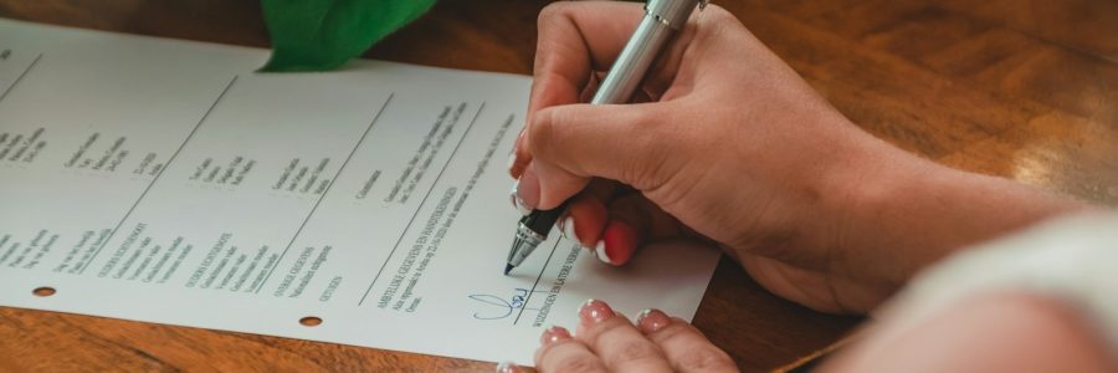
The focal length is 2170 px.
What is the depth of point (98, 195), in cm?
66.2
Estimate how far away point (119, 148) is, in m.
0.688
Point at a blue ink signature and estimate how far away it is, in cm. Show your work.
Pixel: (502, 303)
Opposite edges: (473, 313), (545, 291)
Size in pixels = sqrt((545 - 473)^2 + (313 - 291)^2) = 75 px
Physical size: about 2.1 cm
Depth = focal length * physical size / size in pixels = 2170 * 2.1 / 75 = 60.8 cm
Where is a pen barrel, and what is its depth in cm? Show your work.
Pixel: (634, 61)
Opposite edges: (604, 103), (661, 21)
Size in pixels = sqrt((661 - 604)^2 + (103 - 21)^2) = 100 px
Physical size: about 2.8 cm
Depth = focal length * physical size / size in pixels = 2170 * 2.8 / 100 = 60.8 cm
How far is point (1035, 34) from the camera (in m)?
0.728
